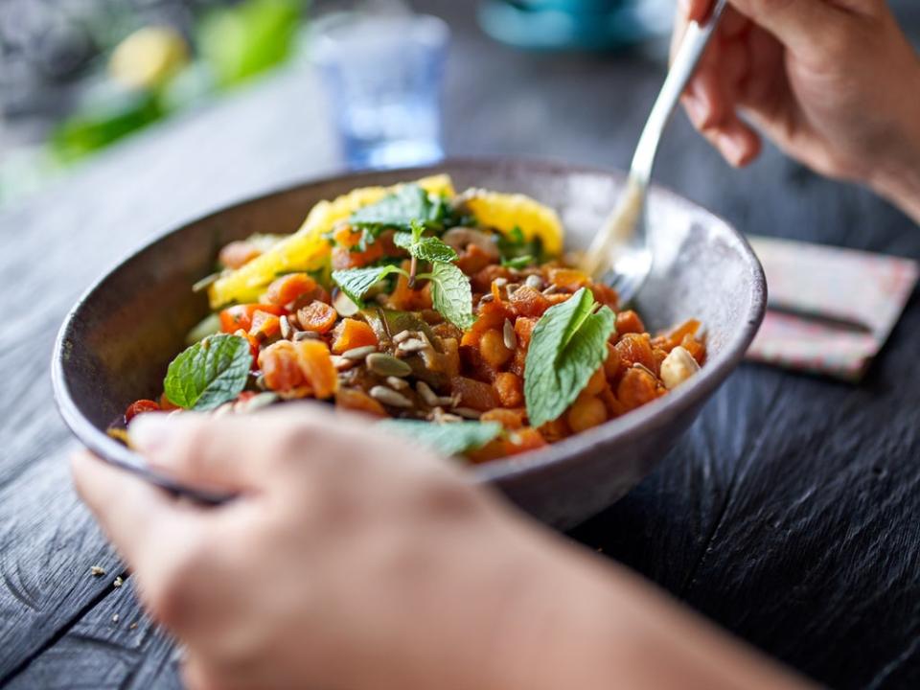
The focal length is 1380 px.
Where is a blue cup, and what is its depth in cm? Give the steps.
Pixel: (384, 86)
Opposite edges: (371, 15), (400, 165)
Apparent size = sqrt((400 - 371)^2 + (165 - 15)^2) = 153 px
Physical size ≈ 8.2 cm
Depth = focal length * physical size / apparent size = 1380 * 8.2 / 153 = 74.0 cm
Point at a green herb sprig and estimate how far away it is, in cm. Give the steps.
Pixel: (439, 276)
Opposite edges: (333, 271), (471, 287)
Apparent size = sqrt((471 - 333)^2 + (287 - 271)^2) = 139 px
Physical size ≈ 4.5 cm
Depth = focal length * physical size / apparent size = 1380 * 4.5 / 139 = 44.7 cm
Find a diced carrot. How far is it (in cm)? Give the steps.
Pixel: (244, 315)
Opposite edges: (220, 323), (280, 307)
Apparent size = sqrt((280 - 220)^2 + (323 - 307)^2) = 62 px
Physical size ≈ 2.1 cm
Depth = focal length * physical size / apparent size = 1380 * 2.1 / 62 = 46.7 cm
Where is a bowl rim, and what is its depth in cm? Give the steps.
Pixel: (496, 468)
Opposite edges: (56, 353), (760, 319)
Apparent size = sqrt((760 - 56)^2 + (353 - 319)^2) = 705 px
Physical size ≈ 19.4 cm
Depth = focal length * physical size / apparent size = 1380 * 19.4 / 705 = 38.0 cm
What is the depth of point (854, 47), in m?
0.515
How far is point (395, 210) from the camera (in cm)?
48.1
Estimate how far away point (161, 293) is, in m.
0.484
